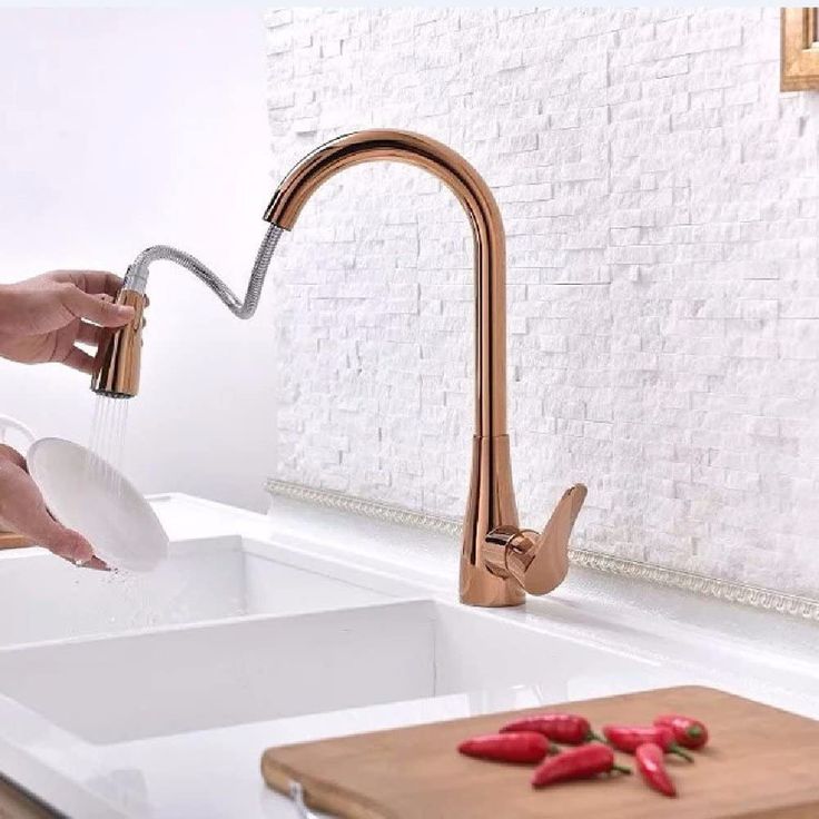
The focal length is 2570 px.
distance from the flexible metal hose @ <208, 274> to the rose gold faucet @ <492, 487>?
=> About 0.33m.
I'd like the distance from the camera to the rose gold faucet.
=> About 2.38m.
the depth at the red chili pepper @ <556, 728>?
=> About 1.83m.
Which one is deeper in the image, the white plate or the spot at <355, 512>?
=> The spot at <355, 512>.
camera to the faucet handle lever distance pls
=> About 2.32m.
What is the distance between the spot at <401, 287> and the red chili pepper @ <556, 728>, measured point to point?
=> About 0.99m.
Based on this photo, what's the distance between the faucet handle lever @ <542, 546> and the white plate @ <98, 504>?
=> About 0.41m.
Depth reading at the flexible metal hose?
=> About 2.28m.
